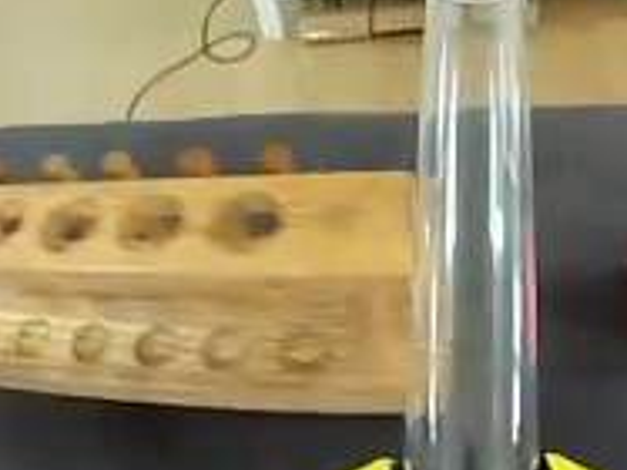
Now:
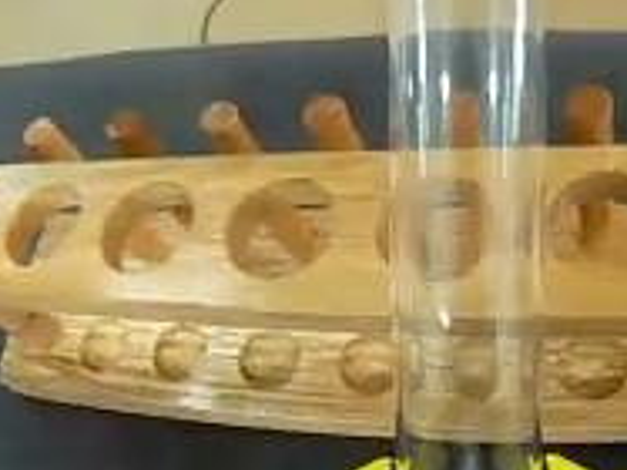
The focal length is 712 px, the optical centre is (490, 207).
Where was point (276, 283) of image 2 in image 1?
[63, 254]
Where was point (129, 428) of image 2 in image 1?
out of view
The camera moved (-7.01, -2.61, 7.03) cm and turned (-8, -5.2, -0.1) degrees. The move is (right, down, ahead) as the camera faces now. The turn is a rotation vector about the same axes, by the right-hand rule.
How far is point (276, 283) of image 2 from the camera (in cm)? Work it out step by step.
Same point in image 1: (63, 254)
Lens distortion: too large to triangulate
Estimated depth ≈ 12.1 cm
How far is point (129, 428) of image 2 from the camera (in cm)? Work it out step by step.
Same point in image 1: out of view, so can't triangulate
Estimated depth ≈ 19.6 cm
